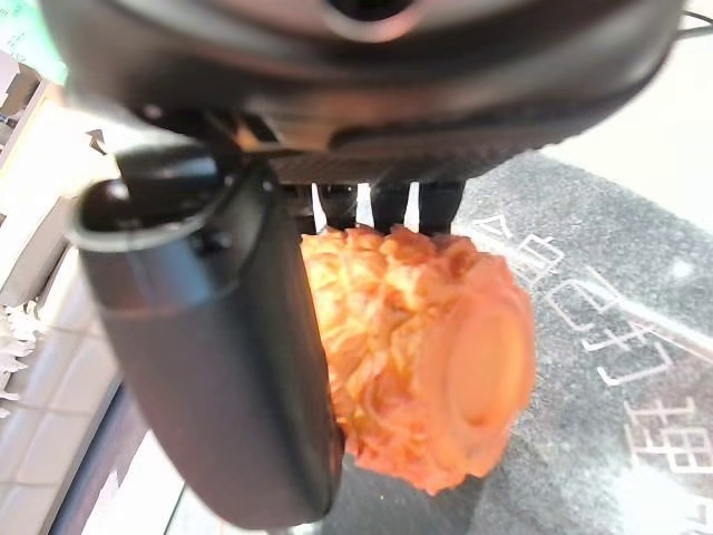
The surface at (313, 482) vs the surface at (464, 439), which is nearer the lens? Answer in a sentence.
Of the surface at (313, 482) and the surface at (464, 439), the lower depth value goes to the surface at (313, 482).
how far the surface at (521, 326) from the surface at (313, 482)
Round it. Answer in a sentence.
Going straight from the surface at (521, 326) to the surface at (313, 482) covers 3 inches.
What distance is the surface at (440, 246) from the camera at? Round it. Answer in a sentence.
The distance from the camera to the surface at (440, 246) is 4 inches.
What's the spatial distance between the surface at (121, 220) and the surface at (464, 439)? Round it. Answer in a sentence.
A straight line from the surface at (121, 220) to the surface at (464, 439) would be 3 inches long.
Next: the surface at (121, 220) or the surface at (521, 326), which is closer to the camera? Answer in a sentence.
Weighing the surface at (121, 220) against the surface at (521, 326) for camera distance, the nearer is the surface at (121, 220).
In this picture, how far from the camera is the surface at (384, 427)? Round it. Answer in a sentence.
The distance from the camera to the surface at (384, 427) is 3 inches.
How far do you reckon the surface at (440, 246) is from the surface at (384, 427)? Round it. Answer in a sentence.
In the real scene, the surface at (440, 246) and the surface at (384, 427) are separated by 2 inches, point to point.
